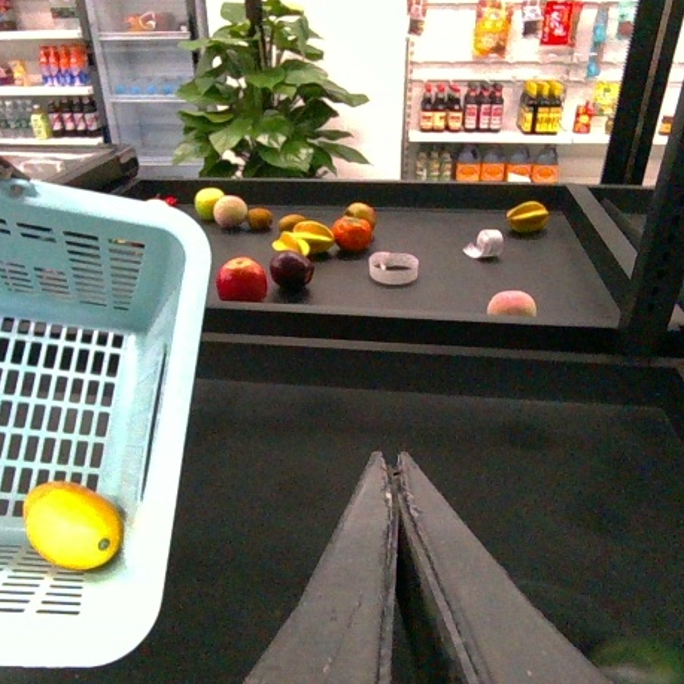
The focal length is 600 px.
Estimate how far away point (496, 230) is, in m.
1.34
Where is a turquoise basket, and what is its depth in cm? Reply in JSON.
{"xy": [172, 416], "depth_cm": 37.3}
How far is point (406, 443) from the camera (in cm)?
75.9
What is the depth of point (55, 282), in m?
0.48
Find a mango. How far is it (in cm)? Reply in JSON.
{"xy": [73, 526], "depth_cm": 43.1}
